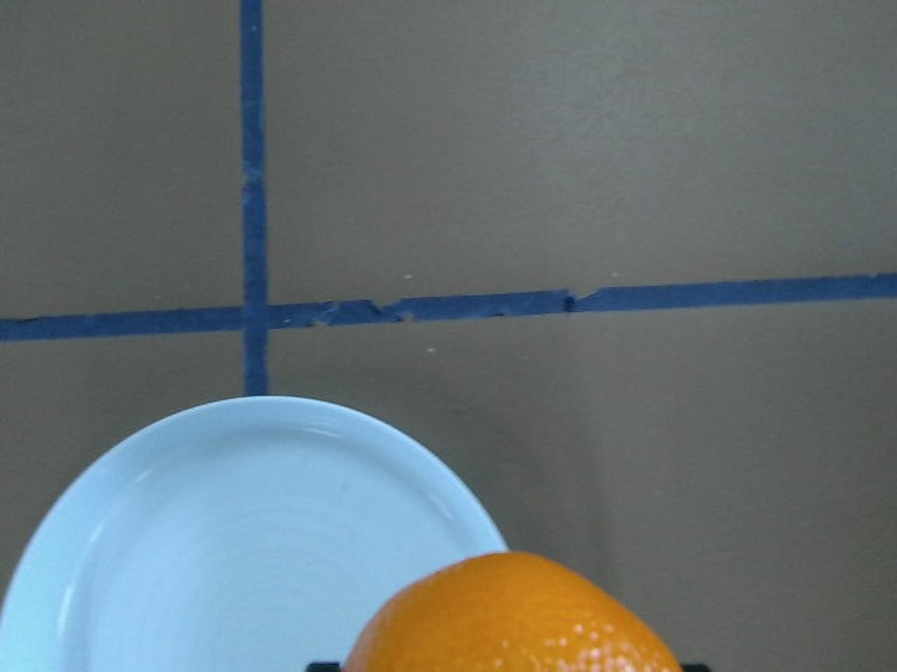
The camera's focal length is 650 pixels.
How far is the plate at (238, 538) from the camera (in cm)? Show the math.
Physical span ~ 17.3 cm
Edges: (35, 534), (499, 534)
Apparent span = 499 - 35 = 464 px
Depth = focal length * physical span / apparent span = 650 * 17.3 / 464 = 24.2 cm
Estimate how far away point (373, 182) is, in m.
0.268
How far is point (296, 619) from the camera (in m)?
0.242
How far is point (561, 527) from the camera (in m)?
0.250
